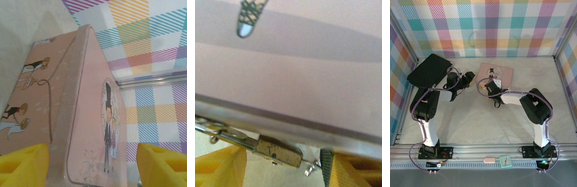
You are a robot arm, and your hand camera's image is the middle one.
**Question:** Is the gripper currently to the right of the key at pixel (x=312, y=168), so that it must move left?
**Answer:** no

